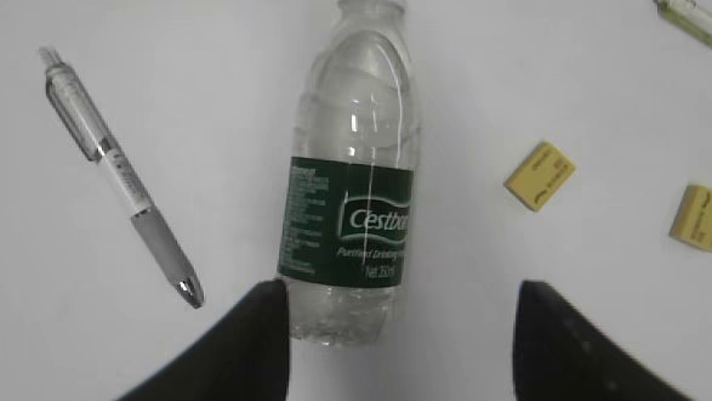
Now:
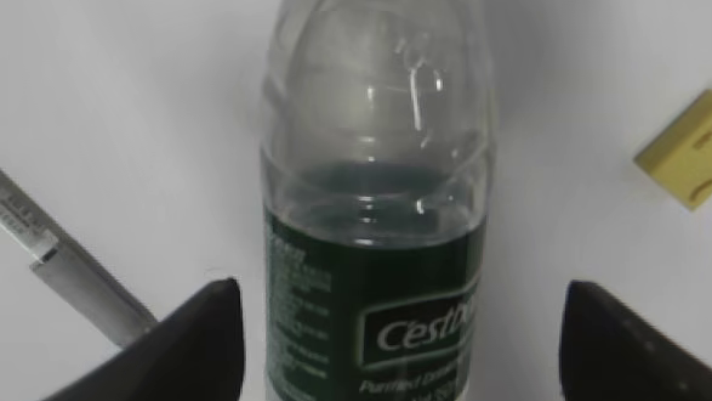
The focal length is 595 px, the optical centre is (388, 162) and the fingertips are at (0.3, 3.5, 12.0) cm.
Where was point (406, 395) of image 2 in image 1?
[364, 262]
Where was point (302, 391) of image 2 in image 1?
[303, 262]
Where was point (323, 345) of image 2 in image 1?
[319, 225]
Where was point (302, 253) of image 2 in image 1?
[314, 170]
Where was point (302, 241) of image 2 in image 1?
[315, 163]
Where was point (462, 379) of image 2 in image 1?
[397, 277]
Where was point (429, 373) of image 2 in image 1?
[377, 251]
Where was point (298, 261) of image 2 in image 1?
[311, 176]
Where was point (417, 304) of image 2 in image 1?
[373, 200]
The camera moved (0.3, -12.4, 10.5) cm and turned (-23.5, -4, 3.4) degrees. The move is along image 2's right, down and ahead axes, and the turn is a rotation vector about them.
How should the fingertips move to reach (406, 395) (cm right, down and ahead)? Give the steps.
In image 1: (364, 262)
Lens distortion: small
With the camera's turn undone = (364, 262) rotated by (23.5, 4, -3.4) degrees = (405, 14)
Disparity in y = 14 - 395 = -381 px
Pixels from centre = 14 - 162 = -148 px
Depth = (focal length · move down - pixels from centre · move ahead) / disparity = (595 · (-12.4) - (-148) · 10.5) / (-381) = (-7378 - (-1554)) / (-381) = -5824 / (-381) = 15.3 cm
Right of the camera = (x - centre x) · depth / focal length = (406 - 388) · 15.3 / 595 = 0.5 cm
Down from the camera = (y - centre y) · depth / focal length = (395 - 162) · 15.3 / 595 = 6.0 cm
Offset = (right, down, depth) - fingertips = (0.5, 6.0, 15.3) - (0.3, 3.5, 12.0) = (0.2, 2.5, 3.3) cm
Between the fingers? no
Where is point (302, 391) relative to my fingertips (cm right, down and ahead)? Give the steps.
In image 1: (303, 262)
Lens distortion: small
With the camera's turn undone = (303, 262) rotated by (23.5, 4, -3.4) degrees = (343, 18)
Disparity in y = 18 - 391 = -373 px
Pixels from centre = 18 - 162 = -144 px
Depth = (focal length · move down - pixels from centre · move ahead) / disparity = (595 · (-12.4) - (-144) · 10.5) / (-373) = (-7378 - (-1512)) / (-373) = -5866 / (-373) = 15.7 cm
Right of the camera = (x - centre x) · depth / focal length = (302 - 388) · 15.7 / 595 = -2.3 cm
Down from the camera = (y - centre y) · depth / focal length = (391 - 162) · 15.7 / 595 = 6.0 cm
Offset = (right, down, depth) - fingertips = (-2.3, 6.0, 15.7) - (0.3, 3.5, 12.0) = (-2.6, 2.5, 3.7) cm
Between the fingers? no
